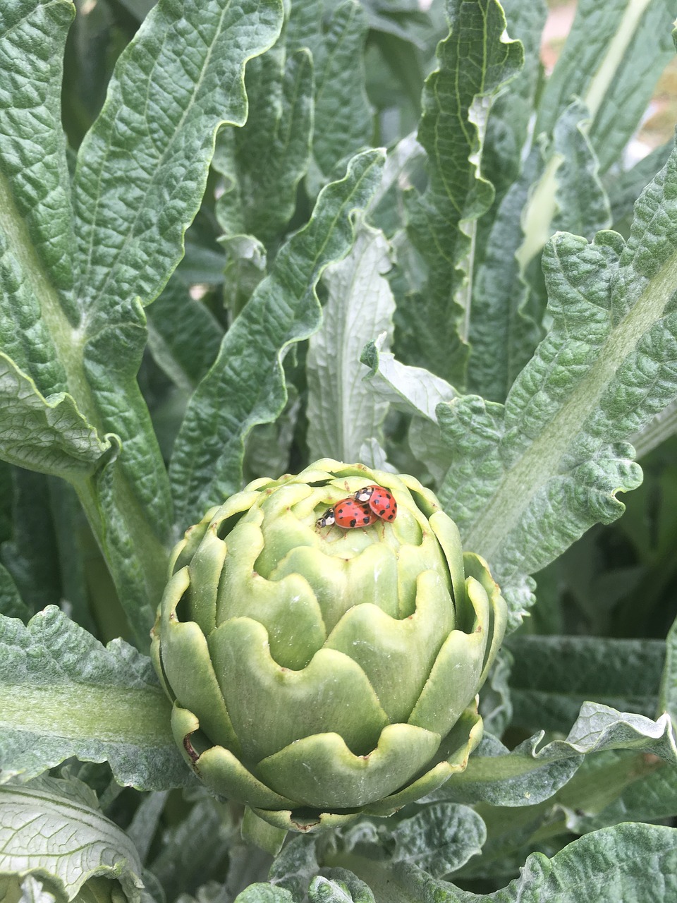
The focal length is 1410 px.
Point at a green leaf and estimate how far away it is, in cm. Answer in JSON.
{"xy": [261, 348], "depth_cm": 23.7}
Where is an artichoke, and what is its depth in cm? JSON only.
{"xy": [326, 648], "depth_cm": 18.4}
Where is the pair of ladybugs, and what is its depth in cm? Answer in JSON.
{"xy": [361, 508], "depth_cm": 19.4}
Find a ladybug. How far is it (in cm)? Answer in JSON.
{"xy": [348, 515], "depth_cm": 19.3}
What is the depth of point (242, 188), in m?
0.266
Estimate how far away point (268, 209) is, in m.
0.267
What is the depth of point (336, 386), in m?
0.245
